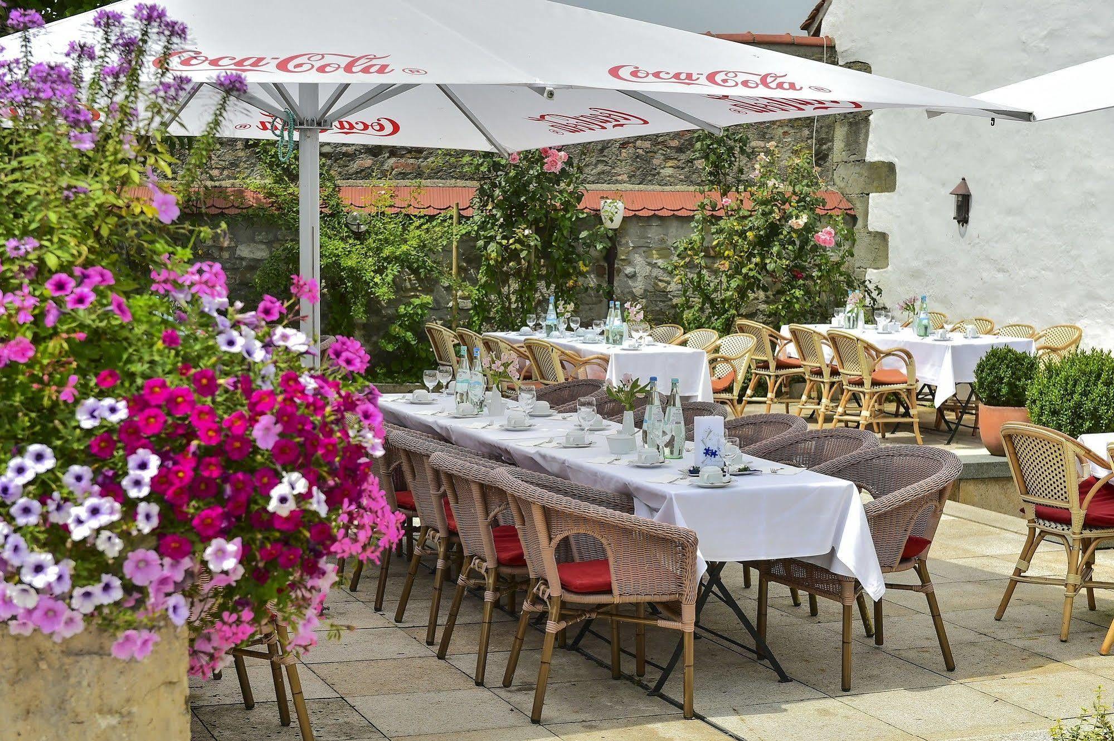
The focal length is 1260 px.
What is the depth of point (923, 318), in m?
9.461
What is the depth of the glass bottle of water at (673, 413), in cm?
468.4
